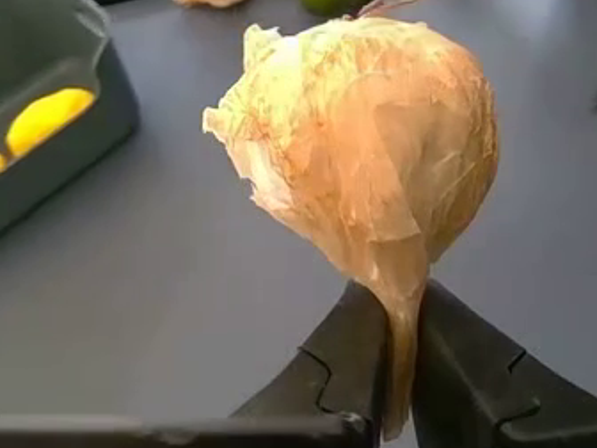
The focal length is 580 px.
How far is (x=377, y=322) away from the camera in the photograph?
0.083 metres

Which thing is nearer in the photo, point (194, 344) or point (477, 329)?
point (477, 329)

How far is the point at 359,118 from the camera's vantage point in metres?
0.081

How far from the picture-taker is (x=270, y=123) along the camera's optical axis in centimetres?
8.6

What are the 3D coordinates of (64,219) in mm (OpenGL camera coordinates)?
(-159, 3, -407)

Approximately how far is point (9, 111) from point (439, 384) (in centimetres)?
49.0

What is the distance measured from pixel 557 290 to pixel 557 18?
0.221m

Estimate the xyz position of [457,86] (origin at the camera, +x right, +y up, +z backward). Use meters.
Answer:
(0.024, 0.021, -0.084)

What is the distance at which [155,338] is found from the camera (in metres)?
0.340

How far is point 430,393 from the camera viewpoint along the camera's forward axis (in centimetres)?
8.3

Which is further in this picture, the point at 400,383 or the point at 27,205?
the point at 27,205

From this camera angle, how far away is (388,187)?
8.2 cm

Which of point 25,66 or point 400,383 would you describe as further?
point 25,66

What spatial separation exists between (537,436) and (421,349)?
34 millimetres

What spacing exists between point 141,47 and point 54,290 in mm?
224

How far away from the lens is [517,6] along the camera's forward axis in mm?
418

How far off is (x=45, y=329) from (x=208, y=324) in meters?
0.104

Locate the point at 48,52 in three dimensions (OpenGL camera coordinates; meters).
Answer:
(-0.206, 0.143, -0.490)

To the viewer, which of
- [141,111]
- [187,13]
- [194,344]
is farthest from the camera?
[187,13]

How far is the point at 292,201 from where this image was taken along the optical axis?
0.089 metres

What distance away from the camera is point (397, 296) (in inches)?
3.50

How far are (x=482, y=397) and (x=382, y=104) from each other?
0.042 metres

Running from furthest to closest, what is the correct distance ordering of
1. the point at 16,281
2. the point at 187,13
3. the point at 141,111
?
the point at 187,13
the point at 141,111
the point at 16,281
